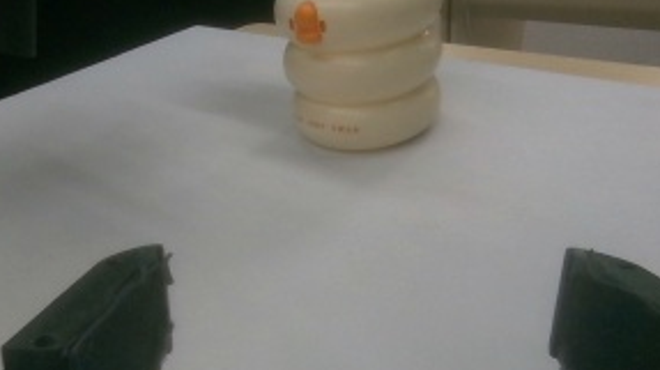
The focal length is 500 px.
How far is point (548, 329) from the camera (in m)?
0.20
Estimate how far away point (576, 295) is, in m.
0.09
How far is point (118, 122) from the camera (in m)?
0.43
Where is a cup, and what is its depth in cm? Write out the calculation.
Pixel: (362, 65)
Edges: (284, 57), (440, 57)
Size in pixels = 440 - 284 = 156 px
Physical size ≈ 9.6 cm
Distance = focal length · physical size / size in pixels = 500 · 9.6 / 156 = 30.8 cm
